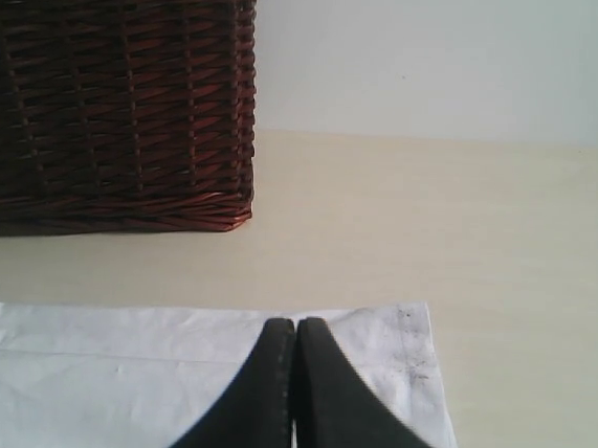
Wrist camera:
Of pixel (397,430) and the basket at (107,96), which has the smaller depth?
Looks like pixel (397,430).
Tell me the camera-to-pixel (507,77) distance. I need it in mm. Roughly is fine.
About 622 mm.
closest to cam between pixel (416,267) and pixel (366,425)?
Pixel (366,425), I think.
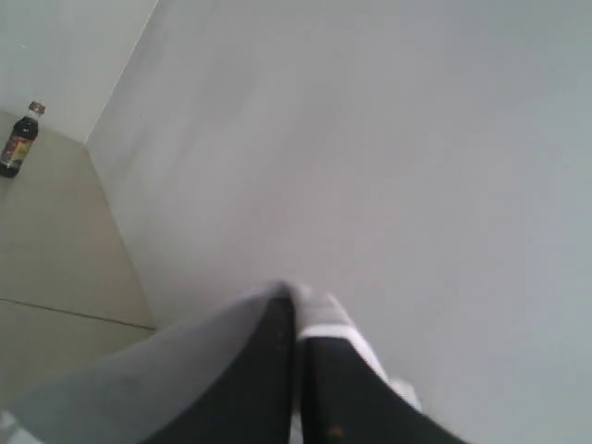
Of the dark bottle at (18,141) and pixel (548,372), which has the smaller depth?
Looks like pixel (548,372).
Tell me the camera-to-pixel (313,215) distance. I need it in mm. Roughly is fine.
About 709 mm.
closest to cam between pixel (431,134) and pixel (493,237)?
Pixel (493,237), I think.
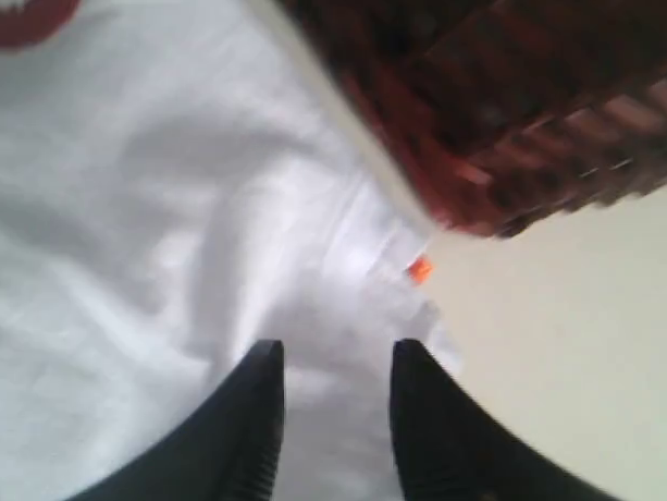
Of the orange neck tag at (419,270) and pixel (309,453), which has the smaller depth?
Looks like pixel (309,453).
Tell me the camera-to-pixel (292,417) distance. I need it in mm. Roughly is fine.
About 227 mm.
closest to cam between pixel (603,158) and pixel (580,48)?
Pixel (580,48), I think.
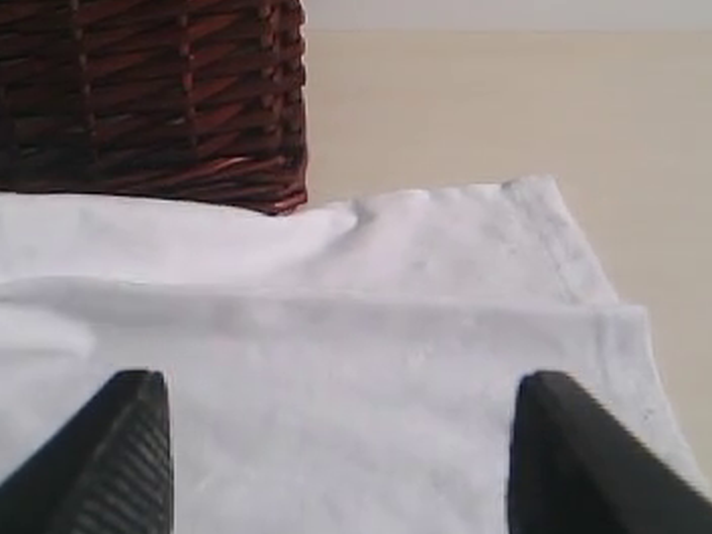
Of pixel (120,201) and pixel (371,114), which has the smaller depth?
Looks like pixel (120,201).
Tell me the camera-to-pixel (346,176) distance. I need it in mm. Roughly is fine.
About 514 mm.
